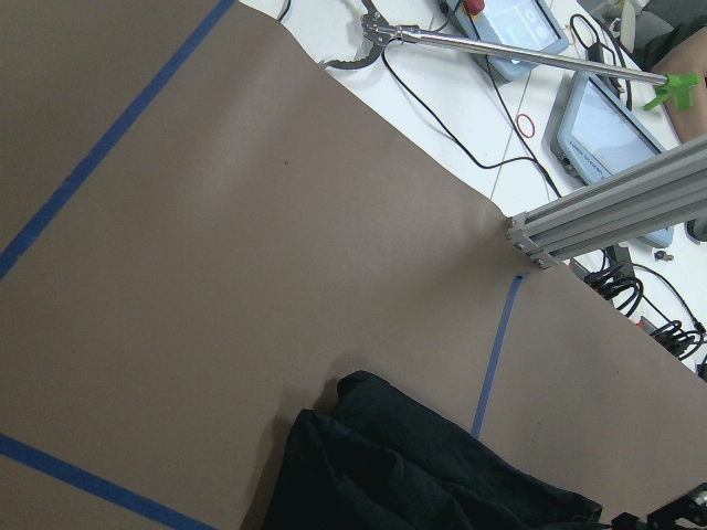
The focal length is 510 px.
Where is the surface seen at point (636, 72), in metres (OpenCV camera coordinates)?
(0.504, -0.349, 0.912)

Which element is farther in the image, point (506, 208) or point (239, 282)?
point (506, 208)

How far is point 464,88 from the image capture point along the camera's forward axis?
30.42 inches

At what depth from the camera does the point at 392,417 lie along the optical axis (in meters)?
0.426

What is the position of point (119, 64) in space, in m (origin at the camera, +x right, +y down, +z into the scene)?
(-0.183, -0.159, 0.400)

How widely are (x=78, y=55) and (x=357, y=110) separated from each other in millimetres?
245

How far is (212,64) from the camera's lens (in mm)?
441

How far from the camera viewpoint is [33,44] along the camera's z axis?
14.59 inches

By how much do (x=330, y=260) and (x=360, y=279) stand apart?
0.034 meters

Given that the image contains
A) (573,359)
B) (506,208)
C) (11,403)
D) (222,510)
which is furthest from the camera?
(506,208)

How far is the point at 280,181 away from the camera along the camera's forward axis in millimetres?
446

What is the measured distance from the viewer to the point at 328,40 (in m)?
0.657

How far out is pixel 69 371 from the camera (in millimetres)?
330

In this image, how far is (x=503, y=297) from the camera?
0.547 m

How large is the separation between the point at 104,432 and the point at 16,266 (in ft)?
0.397

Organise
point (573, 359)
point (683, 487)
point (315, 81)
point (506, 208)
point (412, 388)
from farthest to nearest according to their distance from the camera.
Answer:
1. point (506, 208)
2. point (683, 487)
3. point (573, 359)
4. point (315, 81)
5. point (412, 388)

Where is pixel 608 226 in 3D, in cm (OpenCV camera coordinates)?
(24.4, -4.0, 49.4)

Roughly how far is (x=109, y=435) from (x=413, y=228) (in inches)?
12.48

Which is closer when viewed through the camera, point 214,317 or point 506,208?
point 214,317

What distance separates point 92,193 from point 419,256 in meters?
0.289

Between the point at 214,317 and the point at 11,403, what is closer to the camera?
the point at 11,403

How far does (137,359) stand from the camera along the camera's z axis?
35.2cm

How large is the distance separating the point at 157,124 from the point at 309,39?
313 millimetres
